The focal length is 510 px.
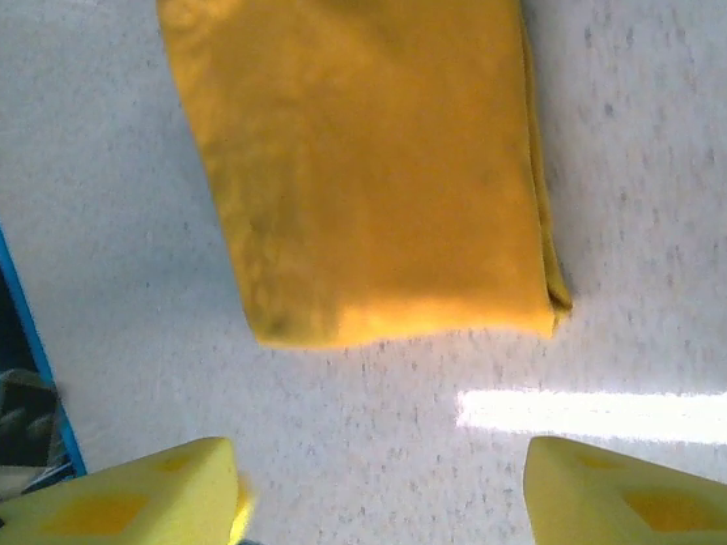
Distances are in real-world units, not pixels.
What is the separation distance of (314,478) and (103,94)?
1.184ft

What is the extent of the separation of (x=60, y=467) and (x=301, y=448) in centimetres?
54.7

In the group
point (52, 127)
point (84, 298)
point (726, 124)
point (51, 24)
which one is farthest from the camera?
point (84, 298)

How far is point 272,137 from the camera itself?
0.285 metres

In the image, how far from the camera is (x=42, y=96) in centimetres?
49.7

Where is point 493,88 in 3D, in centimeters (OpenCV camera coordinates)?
(5.4, -7.7, 21.1)

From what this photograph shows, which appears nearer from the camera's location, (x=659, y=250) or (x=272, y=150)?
(x=659, y=250)

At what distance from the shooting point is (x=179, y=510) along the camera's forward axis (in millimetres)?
69

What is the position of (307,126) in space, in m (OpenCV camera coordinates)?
(-0.029, -0.077, 0.270)

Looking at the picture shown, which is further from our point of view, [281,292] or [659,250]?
[281,292]

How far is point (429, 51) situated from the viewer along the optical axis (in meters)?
0.224

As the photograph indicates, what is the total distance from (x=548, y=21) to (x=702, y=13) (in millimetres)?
57

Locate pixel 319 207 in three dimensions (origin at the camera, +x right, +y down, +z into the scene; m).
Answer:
(-0.023, -0.035, 0.271)

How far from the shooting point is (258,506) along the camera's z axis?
457 mm

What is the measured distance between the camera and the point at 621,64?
0.666ft

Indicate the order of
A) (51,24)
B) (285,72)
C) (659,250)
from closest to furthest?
(659,250), (285,72), (51,24)

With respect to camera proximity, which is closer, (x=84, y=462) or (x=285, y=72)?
(x=285, y=72)

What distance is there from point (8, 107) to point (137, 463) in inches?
24.38

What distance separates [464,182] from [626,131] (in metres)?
0.069

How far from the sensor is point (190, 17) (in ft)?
0.979

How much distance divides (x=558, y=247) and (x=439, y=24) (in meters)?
0.114

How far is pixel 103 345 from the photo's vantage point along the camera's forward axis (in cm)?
56.0

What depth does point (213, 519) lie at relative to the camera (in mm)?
82
